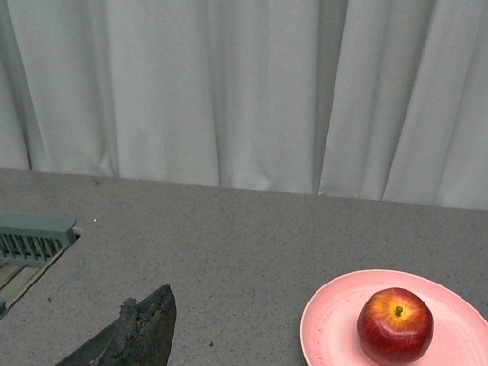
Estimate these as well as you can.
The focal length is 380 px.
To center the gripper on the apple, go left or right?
Right.
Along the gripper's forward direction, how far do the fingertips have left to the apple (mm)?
201 millimetres.
